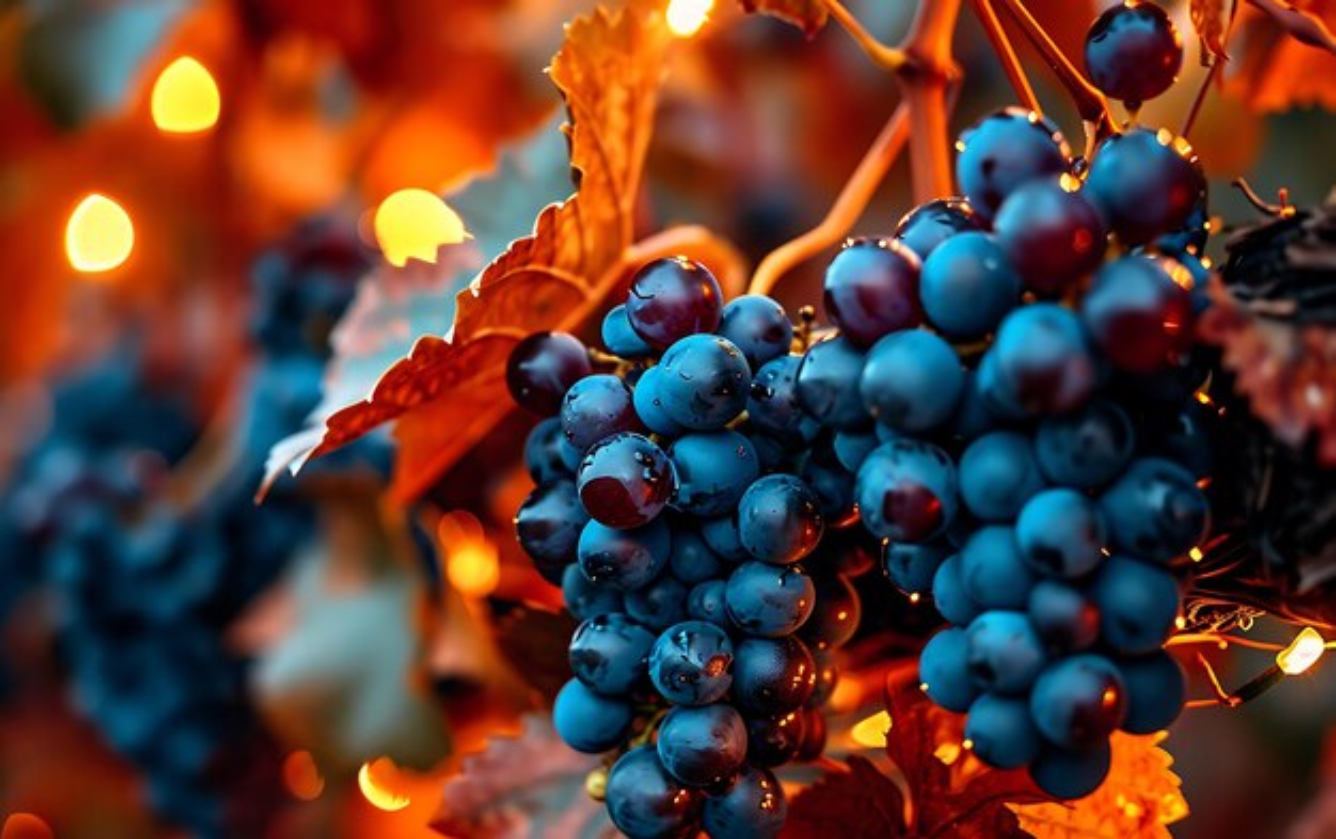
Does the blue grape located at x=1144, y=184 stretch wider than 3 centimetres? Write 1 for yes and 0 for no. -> 0
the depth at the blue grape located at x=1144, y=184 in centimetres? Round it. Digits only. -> 24
